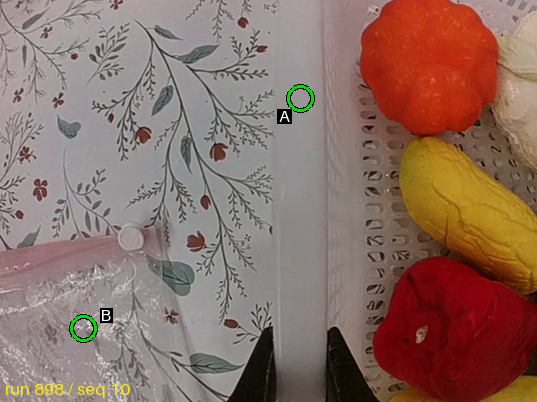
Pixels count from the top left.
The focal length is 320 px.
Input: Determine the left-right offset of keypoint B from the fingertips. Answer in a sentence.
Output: To be in line with keypoint B, the fingertips should slide 0.144 metres left.
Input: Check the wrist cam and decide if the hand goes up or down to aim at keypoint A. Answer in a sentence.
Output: Pointing the TCP at keypoint A means moving it in the image up.
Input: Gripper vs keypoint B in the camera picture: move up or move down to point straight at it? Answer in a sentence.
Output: Aiming the end effector at keypoint B requires, in the camera image, a move down.
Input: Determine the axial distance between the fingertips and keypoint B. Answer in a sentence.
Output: Along the tool axis, keypoint B sits beyond the tool tip by 0.041 metres.
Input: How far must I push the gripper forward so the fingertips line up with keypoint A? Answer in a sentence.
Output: Ignoring sideways offset, keypoint A is ahead of the fingertips along the tool axis by 0.019 metres.
